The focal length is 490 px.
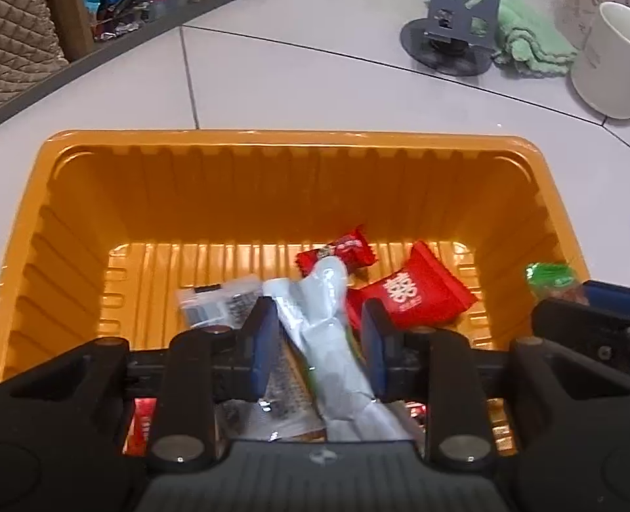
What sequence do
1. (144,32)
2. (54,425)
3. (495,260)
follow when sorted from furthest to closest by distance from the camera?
1. (144,32)
2. (495,260)
3. (54,425)

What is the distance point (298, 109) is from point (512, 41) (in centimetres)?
20.4

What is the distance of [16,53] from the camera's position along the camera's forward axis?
761 mm

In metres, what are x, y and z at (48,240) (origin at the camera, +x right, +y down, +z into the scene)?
(-0.127, -0.004, 0.210)

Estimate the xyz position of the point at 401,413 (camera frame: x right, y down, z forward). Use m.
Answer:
(0.039, 0.074, 0.217)

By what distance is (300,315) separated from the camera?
0.237 metres

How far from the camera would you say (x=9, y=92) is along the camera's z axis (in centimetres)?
77.9

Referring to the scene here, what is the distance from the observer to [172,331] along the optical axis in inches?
9.90

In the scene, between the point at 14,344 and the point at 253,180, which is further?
the point at 253,180

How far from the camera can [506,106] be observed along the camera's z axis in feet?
1.230

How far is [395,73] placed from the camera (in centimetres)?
38.1

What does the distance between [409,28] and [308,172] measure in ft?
0.823

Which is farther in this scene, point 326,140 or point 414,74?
point 414,74

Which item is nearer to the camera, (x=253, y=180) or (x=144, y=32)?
(x=253, y=180)

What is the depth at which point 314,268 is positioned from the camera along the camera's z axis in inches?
9.67

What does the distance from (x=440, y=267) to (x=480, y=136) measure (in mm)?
76

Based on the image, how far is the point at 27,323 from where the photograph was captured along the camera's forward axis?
0.187 metres

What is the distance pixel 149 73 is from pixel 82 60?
0.062 m

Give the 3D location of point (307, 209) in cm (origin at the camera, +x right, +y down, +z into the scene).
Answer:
(-0.4, -2.6, 26.8)

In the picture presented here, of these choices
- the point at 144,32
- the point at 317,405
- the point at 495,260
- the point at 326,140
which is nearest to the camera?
the point at 317,405

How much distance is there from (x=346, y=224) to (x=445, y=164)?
0.066 meters

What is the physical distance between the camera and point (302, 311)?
0.237m

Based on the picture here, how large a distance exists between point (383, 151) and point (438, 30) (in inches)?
7.04
